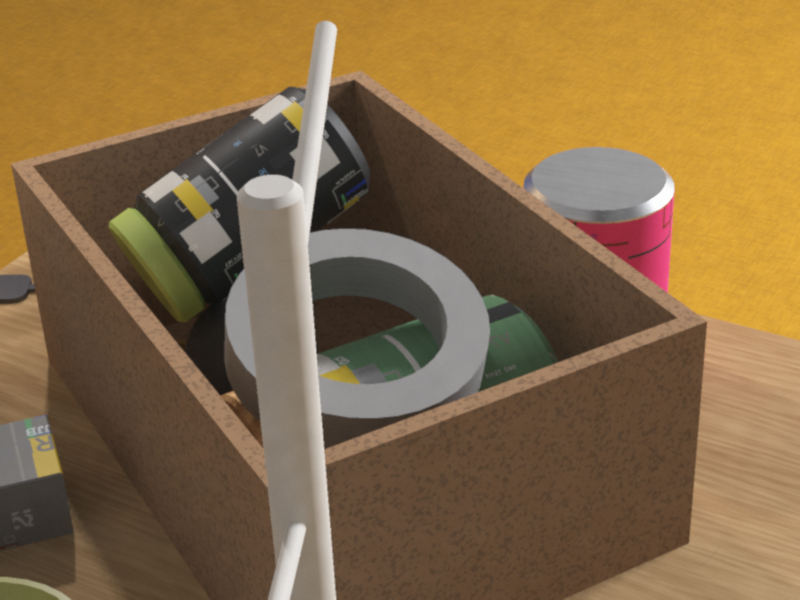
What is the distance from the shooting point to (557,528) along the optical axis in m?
0.653

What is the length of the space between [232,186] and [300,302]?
367mm

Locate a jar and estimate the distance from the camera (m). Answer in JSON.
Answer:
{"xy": [202, 206], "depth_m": 0.730}

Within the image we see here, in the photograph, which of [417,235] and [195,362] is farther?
[417,235]

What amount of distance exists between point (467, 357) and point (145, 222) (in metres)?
0.180

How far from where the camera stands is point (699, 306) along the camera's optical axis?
2083mm

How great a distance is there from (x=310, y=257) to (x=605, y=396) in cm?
14.6

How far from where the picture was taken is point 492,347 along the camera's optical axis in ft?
2.269

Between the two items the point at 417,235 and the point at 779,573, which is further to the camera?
the point at 417,235

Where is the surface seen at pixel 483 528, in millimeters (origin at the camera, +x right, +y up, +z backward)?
(34, -92, -630)

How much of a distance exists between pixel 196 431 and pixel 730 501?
0.261 m

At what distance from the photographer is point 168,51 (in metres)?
2.871

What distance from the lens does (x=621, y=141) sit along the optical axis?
2.498m

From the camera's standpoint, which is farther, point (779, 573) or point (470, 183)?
point (470, 183)

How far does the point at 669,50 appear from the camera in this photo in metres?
2.791

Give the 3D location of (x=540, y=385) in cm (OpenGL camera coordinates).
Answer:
(5.5, -3.3, -60.8)

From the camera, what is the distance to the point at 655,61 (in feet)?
9.033

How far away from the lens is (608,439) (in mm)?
643
